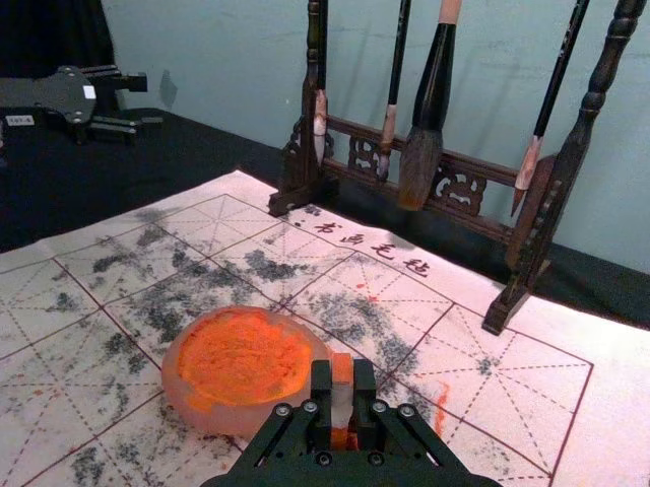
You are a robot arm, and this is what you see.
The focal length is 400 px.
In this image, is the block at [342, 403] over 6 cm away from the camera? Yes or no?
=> Yes.
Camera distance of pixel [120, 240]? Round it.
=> Around 39 cm.
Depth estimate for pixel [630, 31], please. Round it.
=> Around 22 cm.
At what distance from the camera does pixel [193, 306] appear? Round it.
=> Around 31 cm.
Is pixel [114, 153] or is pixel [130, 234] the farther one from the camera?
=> Pixel [114, 153].
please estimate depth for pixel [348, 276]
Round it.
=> Around 34 cm.
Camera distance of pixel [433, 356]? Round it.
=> Around 27 cm.
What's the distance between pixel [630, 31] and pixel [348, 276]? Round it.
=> Around 24 cm.
